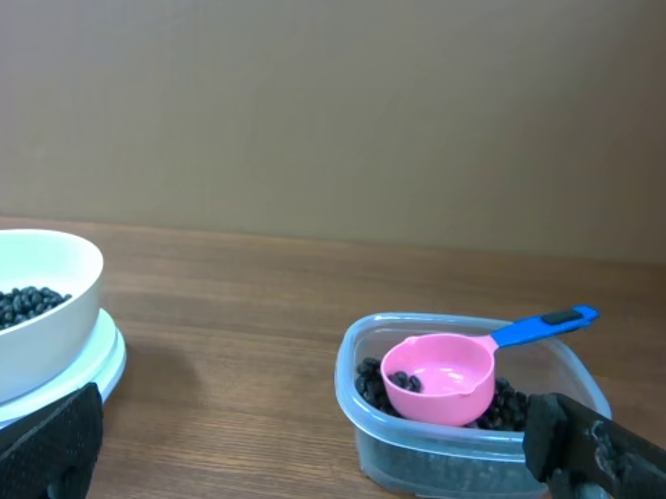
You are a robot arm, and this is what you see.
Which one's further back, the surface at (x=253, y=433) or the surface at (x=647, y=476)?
That would be the surface at (x=253, y=433).
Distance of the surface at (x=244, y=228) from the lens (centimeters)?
Roughly 64 centimeters.
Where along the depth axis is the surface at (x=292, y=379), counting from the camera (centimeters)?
The surface at (x=292, y=379) sits about 37 centimeters away.
